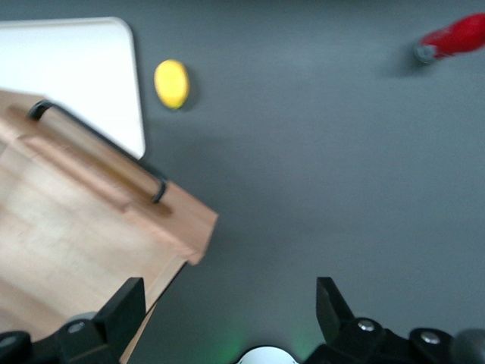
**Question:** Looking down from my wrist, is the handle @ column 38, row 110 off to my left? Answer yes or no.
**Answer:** yes

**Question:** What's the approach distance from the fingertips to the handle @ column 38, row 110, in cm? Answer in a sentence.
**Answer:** In the pointing direction, the distance still to close between the jaws and the handle @ column 38, row 110 is 17 centimetres.

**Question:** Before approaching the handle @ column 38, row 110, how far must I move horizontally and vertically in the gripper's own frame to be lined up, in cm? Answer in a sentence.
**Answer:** The alignment correction needed for the handle @ column 38, row 110 in the end effector's frame is 21 centimetres to the left and 11 centimetres up.

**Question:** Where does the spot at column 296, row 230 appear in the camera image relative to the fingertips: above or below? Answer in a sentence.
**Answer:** The spot at column 296, row 230 appears above the fingertips in the camera image.

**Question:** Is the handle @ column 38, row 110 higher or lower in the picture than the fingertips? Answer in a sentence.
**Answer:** The handle @ column 38, row 110 is higher in the picture.

